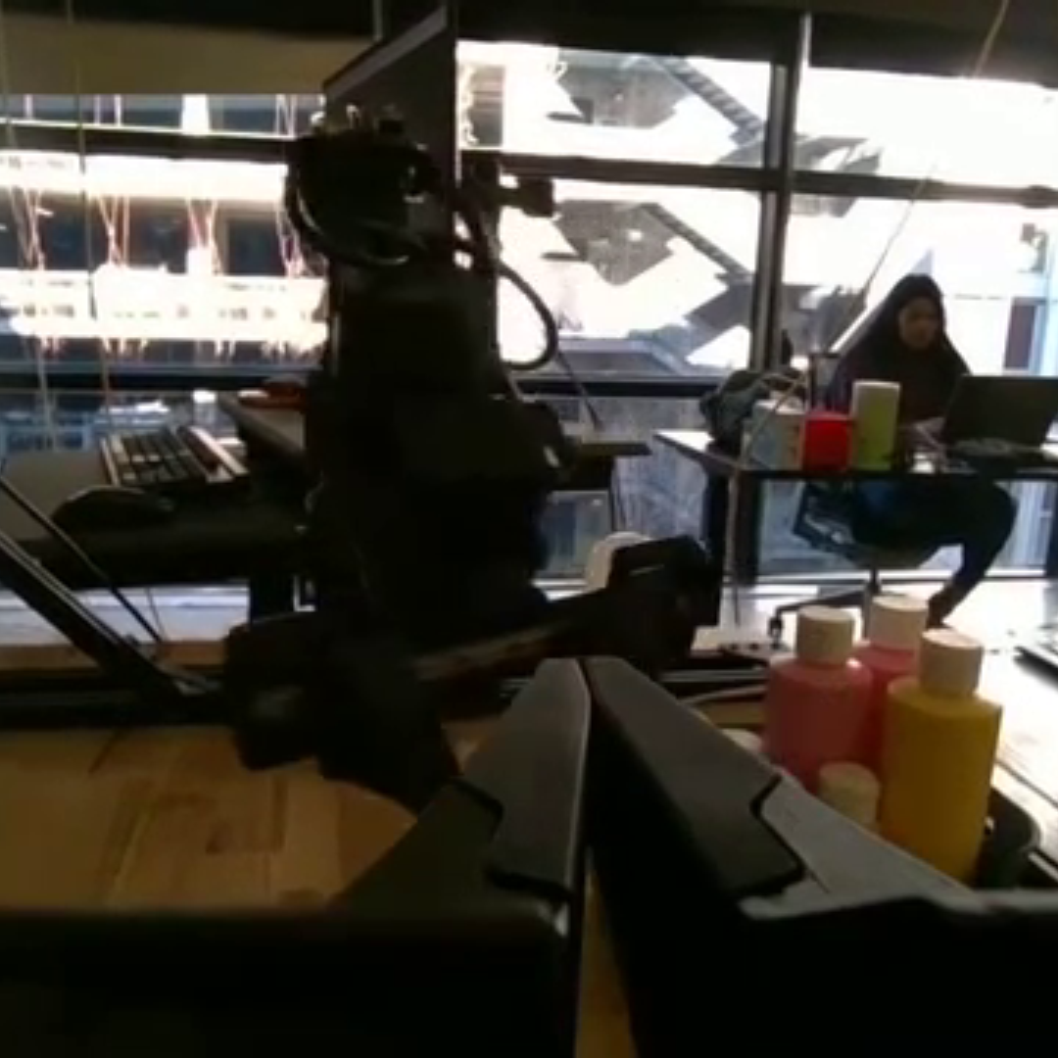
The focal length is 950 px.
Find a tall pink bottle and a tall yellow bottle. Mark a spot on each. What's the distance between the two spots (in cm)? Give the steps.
Tall pink bottle: pixel (818, 700), depth ~ 45.3 cm
Tall yellow bottle: pixel (941, 721), depth ~ 42.1 cm
Gap in the image plane ~ 4.5 cm
Depth gap = 45.3 - 42.1 = 3.2 cm
Straight-line distance = sqrt(gap in the image plane**2 + depth gap**2) = sqrt(4.5**2 + 3.2**2) = 5.5 cm
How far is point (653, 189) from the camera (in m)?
3.54
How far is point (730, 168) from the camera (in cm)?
356.0
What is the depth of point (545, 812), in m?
0.07
